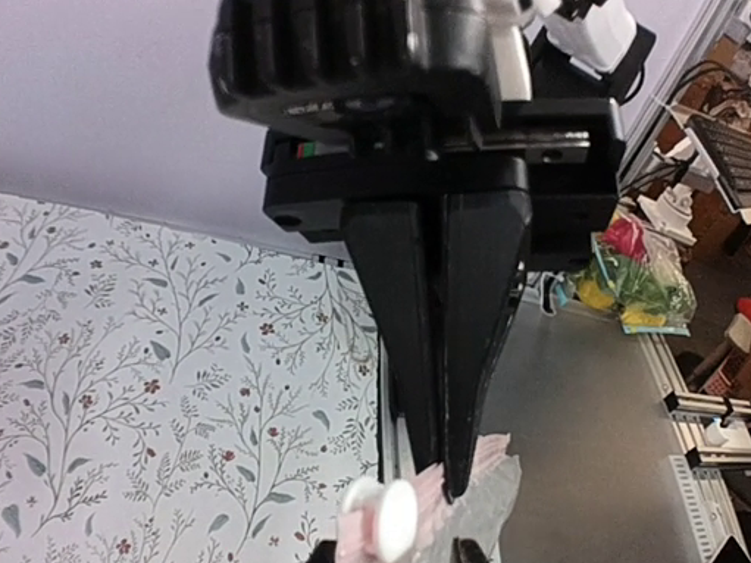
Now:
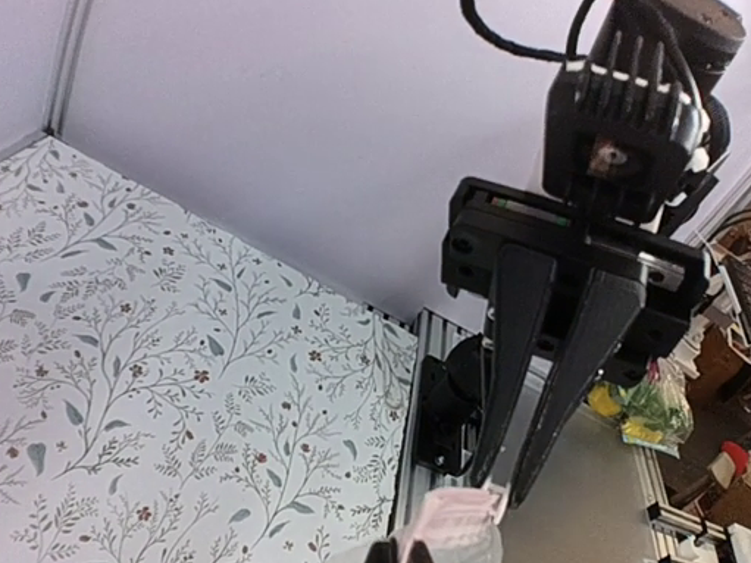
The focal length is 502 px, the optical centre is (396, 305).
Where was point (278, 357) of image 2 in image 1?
[228, 342]
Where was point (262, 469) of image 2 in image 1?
[231, 467]
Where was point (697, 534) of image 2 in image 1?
[722, 415]
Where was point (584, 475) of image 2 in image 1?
[588, 380]
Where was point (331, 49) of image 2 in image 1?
[198, 6]
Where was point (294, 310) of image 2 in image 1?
[237, 286]
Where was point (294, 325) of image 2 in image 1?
[240, 302]
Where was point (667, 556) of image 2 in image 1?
[694, 447]
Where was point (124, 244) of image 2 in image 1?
[50, 272]
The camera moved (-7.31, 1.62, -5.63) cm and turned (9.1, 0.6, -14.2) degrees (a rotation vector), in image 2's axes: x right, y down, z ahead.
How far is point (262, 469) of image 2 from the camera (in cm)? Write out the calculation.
Same point in image 1: (231, 467)
Lens distortion: too large to triangulate
Depth ≈ 49.4 cm
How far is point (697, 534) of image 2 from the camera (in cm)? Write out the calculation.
Same point in image 1: (722, 415)
Lens distortion: too large to triangulate
Depth ≈ 78.4 cm
